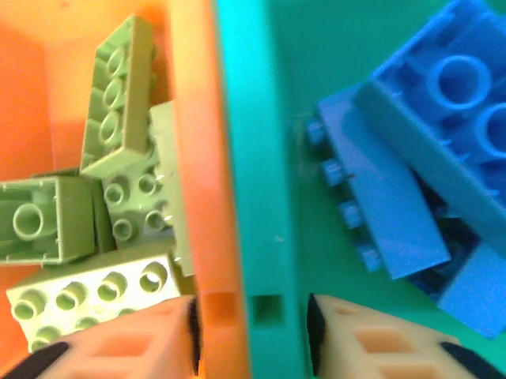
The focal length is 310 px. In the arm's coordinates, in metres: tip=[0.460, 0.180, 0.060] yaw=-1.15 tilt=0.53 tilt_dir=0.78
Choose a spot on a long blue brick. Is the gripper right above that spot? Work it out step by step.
Long blue brick: pixel (389, 204)
Spot straight below the gripper: (255, 310)
Offset right in the image ≈ 0.042 m
Offset up in the image ≈ 0.032 m
Image right, in the arm's axes = (cos(yaw), sin(yaw)) = (cos(-1.15), sin(-1.15)) = (0.408, -0.913)
Image up, in the arm's axes = (-sin(yaw), cos(yaw)) = (0.913, 0.408)
Move = offset right · image right + offset up · image up = 0.042 · (0.408, -0.913) + 0.032 · (0.913, 0.408) = (0.046, -0.025) m
New position = tip + move = (0.460, 0.180) + (0.046, -0.025) = (0.506, 0.155) m
Distance to move = √(0.046² + (-0.025)²) = 0.052 m
Lined up (within 0.02 m)? 0.052 ≥ 0.02, so no
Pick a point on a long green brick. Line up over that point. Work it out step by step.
Long green brick: pixel (62, 300)
Spot straight below the gripper: (255, 310)
Offset right in the image ≈ -0.076 m
Offset up in the image ≈ -0.004 m
Image right, in the arm's axes = (cos(yaw), sin(yaw)) = (cos(-1.15), sin(-1.15)) = (0.408, -0.913)
Image up, in the arm's axes = (-sin(yaw), cos(yaw)) = (0.913, 0.408)
Move = offset right · image right + offset up · image up = -0.076 · (0.408, -0.913) + (-0.004) · (0.913, 0.408) = (-0.035, 0.068) m
New position = tip + move = (0.460, 0.180) + (-0.035, 0.068) = (0.425, 0.248) m
Distance to move = √((-0.035)² + 0.068²) = 0.076 m
Lined up already (within 0.02 m)? 0.076 ≥ 0.02, so no
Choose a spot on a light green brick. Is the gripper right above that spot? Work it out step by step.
Light green brick: pixel (46, 212)
Spot straight below the gripper: (255, 310)
Offset right in the image ≈ -0.084 m
Offset up in the image ≈ 0.029 m
Image right, in the arm's axes = (cos(yaw), sin(yaw)) = (cos(-1.15), sin(-1.15)) = (0.408, -0.913)
Image up, in the arm's axes = (-sin(yaw), cos(yaw)) = (0.913, 0.408)
Move = offset right · image right + offset up · image up = -0.084 · (0.408, -0.913) + 0.029 · (0.913, 0.408) = (-0.008, 0.089) m
New position = tip + move = (0.460, 0.180) + (-0.008, 0.089) = (0.452, 0.269) m
Distance to move = √((-0.008)² + 0.089²) = 0.089 m
Lined up (within 0.02 m)? 0.089 ≥ 0.02, so no
